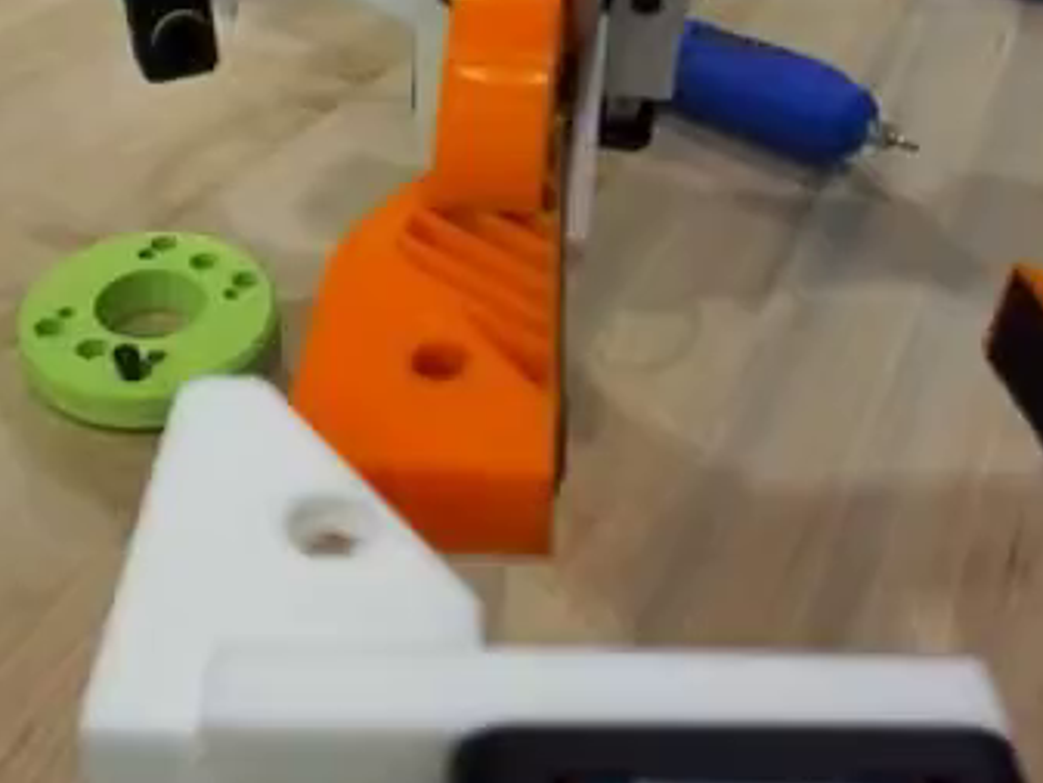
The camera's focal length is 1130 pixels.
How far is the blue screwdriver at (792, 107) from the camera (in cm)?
53.2
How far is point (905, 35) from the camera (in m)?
0.683
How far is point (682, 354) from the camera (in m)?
0.434
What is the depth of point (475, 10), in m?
0.181
